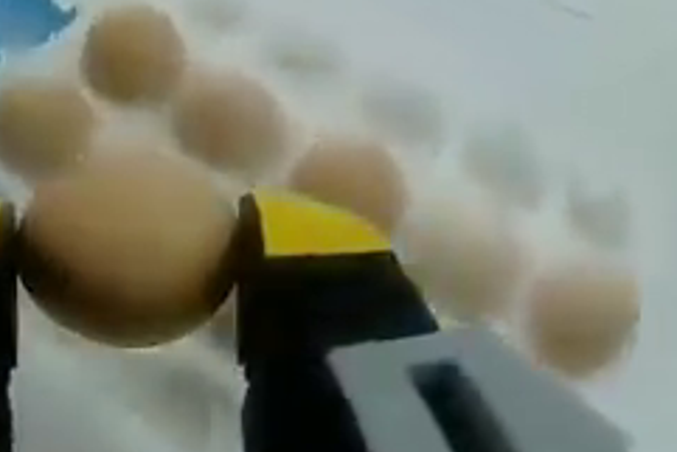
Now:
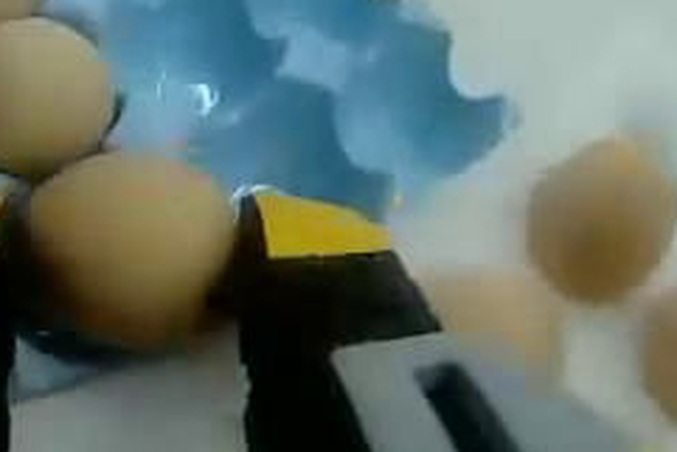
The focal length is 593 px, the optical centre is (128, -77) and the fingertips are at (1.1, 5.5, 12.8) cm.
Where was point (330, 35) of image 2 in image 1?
[32, 43]
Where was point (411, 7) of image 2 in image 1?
[79, 11]
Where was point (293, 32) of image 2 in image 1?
[5, 47]
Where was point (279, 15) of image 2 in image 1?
out of view
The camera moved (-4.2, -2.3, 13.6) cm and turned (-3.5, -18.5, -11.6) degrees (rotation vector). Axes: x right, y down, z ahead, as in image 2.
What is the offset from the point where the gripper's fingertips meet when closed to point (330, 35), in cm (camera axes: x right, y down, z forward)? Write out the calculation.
Match in image 1: (32, 43)
Lens distortion: too large to triangulate
Depth by eye ~ 17.7 cm
Right of the camera ~ 6.4 cm
Down from the camera ~ 3.5 cm
Offset = (right, down, depth) - fingertips = (6.4, 3.5, 17.7) - (1.1, 5.5, 12.8) = (5.3, -2.0, 4.9) cm
Between the fingers? no
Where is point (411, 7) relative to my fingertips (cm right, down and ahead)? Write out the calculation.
Match in image 1: (79, 11)
Lens distortion: too large to triangulate
Depth by eye ~ 17.0 cm
Right of the camera ~ 8.9 cm
Down from the camera ~ 2.6 cm
Offset = (right, down, depth) - fingertips = (8.9, 2.6, 17.0) - (1.1, 5.5, 12.8) = (7.8, -2.9, 4.2) cm
Between the fingers? no
